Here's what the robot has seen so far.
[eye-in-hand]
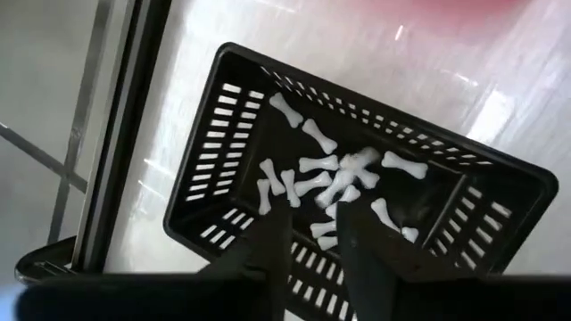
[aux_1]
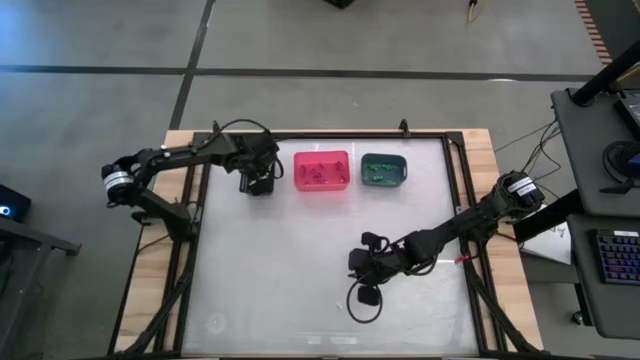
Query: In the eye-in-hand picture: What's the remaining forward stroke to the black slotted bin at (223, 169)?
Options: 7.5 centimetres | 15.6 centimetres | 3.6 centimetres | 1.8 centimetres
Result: 7.5 centimetres
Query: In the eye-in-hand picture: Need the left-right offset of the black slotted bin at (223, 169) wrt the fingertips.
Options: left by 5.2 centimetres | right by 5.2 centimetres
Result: left by 5.2 centimetres
